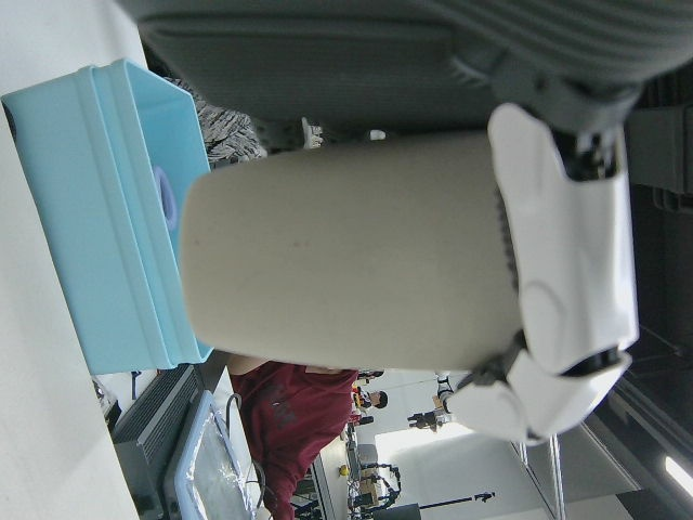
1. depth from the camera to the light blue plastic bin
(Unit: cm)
49.7 cm.
